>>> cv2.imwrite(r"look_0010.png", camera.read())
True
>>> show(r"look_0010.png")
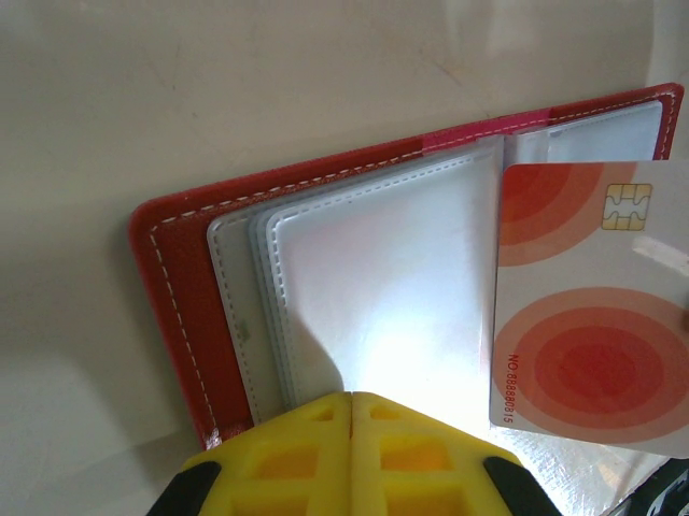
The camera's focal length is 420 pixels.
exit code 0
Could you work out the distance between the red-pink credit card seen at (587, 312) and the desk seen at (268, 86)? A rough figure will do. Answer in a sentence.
They're about 9 centimeters apart.
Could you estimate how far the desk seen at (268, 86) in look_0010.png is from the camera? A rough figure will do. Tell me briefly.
7 centimeters, roughly.
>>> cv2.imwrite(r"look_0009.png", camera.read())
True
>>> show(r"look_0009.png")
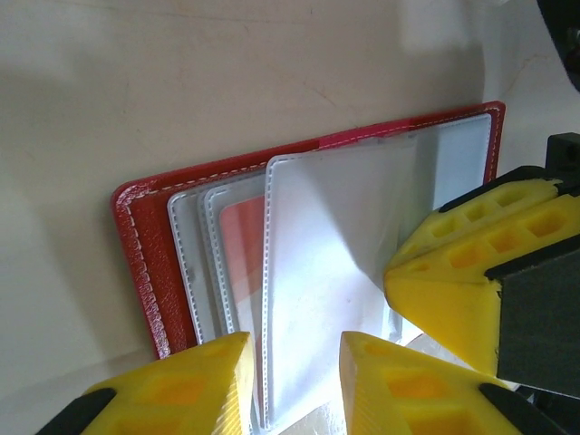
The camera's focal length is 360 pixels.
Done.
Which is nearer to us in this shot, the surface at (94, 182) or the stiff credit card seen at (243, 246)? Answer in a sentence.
Pretty sure it's the surface at (94, 182).
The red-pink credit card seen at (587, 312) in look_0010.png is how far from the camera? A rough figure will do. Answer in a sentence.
The camera is 10 centimeters from the red-pink credit card seen at (587, 312) in look_0010.png.
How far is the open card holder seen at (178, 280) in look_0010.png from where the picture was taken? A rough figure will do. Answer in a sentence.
That's 7 centimeters.
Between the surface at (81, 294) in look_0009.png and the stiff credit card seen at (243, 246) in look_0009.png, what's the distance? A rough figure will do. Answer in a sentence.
My estimate is 4 centimeters.
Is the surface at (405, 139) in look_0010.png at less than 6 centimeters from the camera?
Nope.
